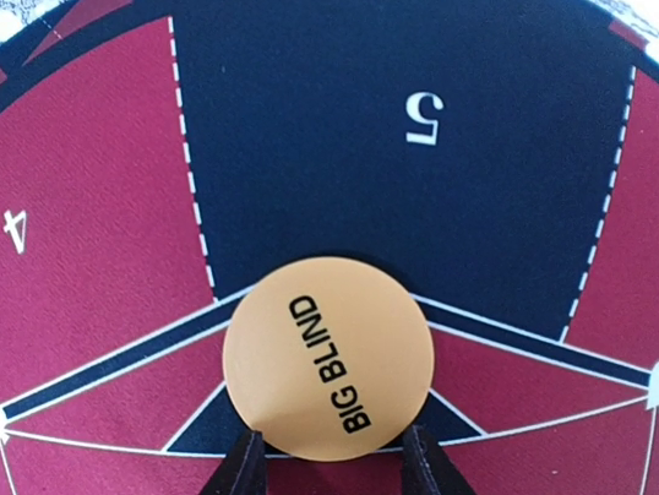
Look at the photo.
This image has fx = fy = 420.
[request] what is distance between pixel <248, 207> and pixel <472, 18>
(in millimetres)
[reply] About 80 mm apart.
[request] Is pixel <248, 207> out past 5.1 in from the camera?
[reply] no
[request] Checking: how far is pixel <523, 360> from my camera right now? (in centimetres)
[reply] I'd estimate 9.8 cm.
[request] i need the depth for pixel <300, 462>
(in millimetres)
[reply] Roughly 97 mm.
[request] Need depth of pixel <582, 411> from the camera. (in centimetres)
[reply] Roughly 9.8 cm.
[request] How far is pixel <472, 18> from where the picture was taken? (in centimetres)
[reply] Its depth is about 10.1 cm.
